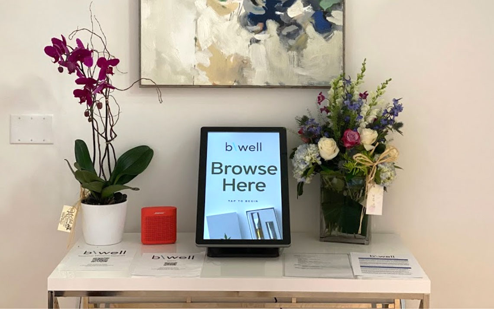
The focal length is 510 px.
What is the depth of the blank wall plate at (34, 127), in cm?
178.6
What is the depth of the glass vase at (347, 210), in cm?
167.4
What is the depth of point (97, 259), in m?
1.53
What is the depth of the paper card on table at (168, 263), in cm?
148.3
